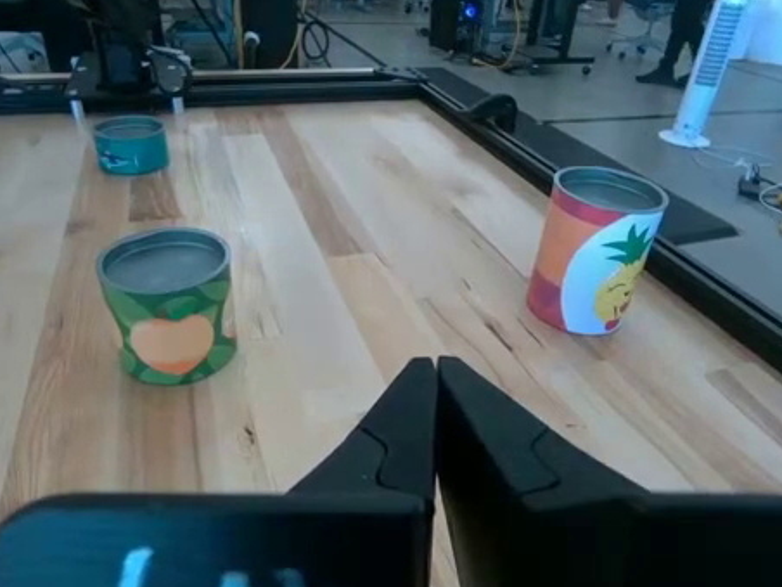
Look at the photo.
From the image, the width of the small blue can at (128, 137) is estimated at 6.0 centimetres.
